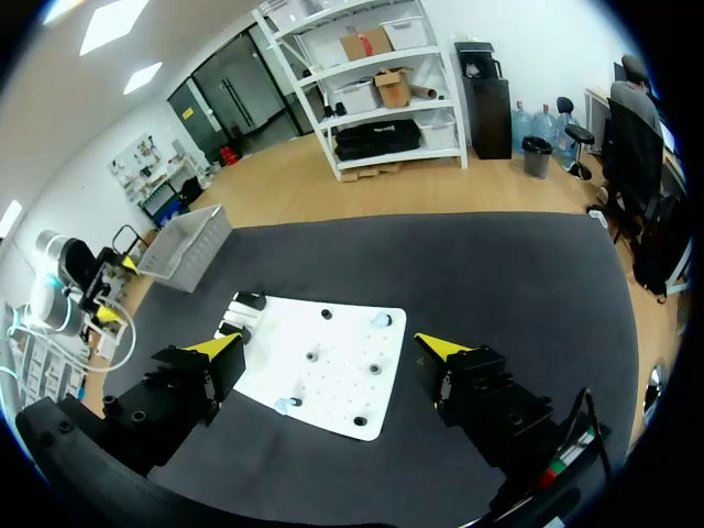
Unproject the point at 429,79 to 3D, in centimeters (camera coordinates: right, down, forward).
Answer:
(75.4, -145.1, 138.3)

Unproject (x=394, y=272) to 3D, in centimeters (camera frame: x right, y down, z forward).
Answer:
(7.9, 2.1, 31.8)

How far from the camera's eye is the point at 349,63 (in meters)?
1.207

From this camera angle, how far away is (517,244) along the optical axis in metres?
0.261

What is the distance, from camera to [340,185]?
200.7cm

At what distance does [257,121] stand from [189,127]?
1585mm

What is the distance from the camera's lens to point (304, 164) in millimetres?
2644

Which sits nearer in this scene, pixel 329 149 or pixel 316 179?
pixel 329 149

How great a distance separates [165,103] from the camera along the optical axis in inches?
114.47

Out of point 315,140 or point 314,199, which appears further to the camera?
point 315,140

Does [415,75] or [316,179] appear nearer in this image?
[415,75]

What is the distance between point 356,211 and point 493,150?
51.49 inches

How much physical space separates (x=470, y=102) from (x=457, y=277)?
195.8 centimetres

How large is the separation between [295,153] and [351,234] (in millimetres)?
3078

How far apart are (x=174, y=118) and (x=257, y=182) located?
2.872 metres

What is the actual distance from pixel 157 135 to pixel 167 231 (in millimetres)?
4229

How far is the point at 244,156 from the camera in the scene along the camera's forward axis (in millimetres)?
4079

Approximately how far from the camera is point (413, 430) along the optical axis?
17.8cm

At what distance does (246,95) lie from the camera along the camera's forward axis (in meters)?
3.014

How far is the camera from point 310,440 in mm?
202

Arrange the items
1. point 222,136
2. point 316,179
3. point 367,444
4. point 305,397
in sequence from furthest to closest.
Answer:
1. point 222,136
2. point 316,179
3. point 305,397
4. point 367,444

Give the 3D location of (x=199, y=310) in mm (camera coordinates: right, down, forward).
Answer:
(-289, 113, 419)

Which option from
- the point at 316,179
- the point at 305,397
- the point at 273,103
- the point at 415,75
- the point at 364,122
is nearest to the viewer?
the point at 305,397
